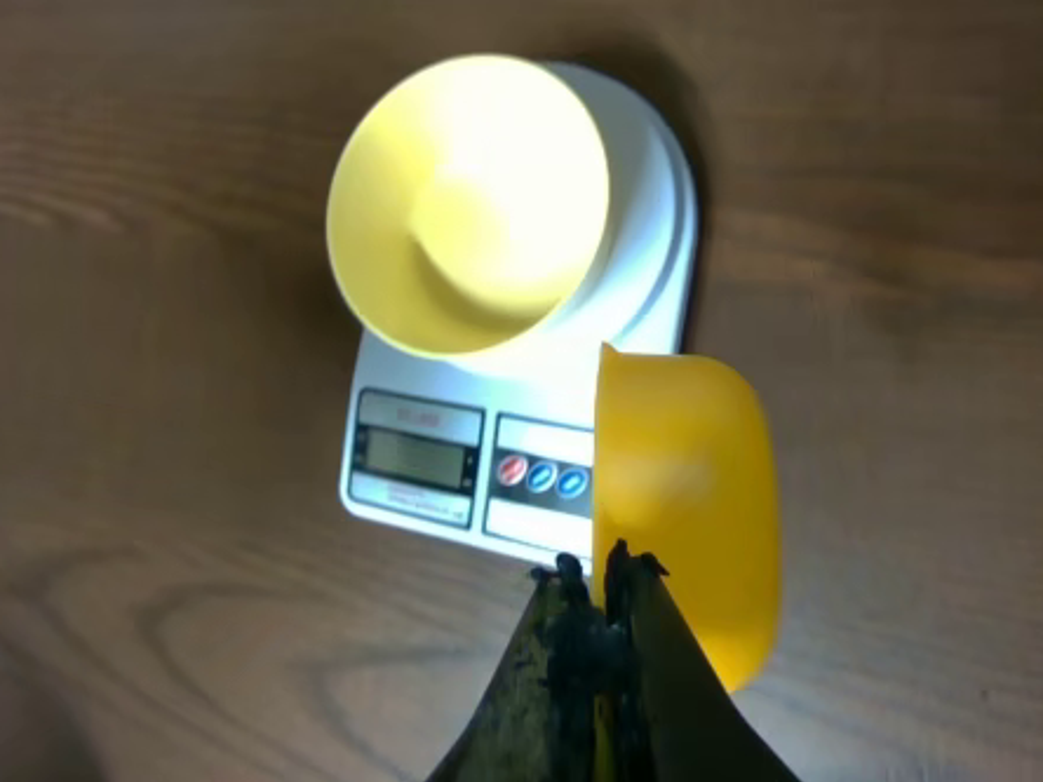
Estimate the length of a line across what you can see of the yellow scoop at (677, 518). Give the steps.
Physical size: about 2.9 cm
Opposite edges: (595, 518), (776, 518)
Size in pixels = 776 - 595 = 181 px
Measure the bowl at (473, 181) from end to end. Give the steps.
Physical size: about 11.4 cm
Opposite edges: (467, 57), (467, 353)
Size in pixels = 353 - 57 = 296 px
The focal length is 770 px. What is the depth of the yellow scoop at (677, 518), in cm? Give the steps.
Distance from the camera = focal length * physical size / size in pixels = 770 * 2.9 / 181 = 12.3 cm
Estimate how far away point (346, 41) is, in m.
0.42
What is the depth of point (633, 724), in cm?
6.1
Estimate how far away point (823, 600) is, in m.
0.31
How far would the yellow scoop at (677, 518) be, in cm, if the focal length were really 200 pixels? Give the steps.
Distance from the camera = focal length * physical size / size in pixels = 200 * 2.9 / 181 = 3.2 cm
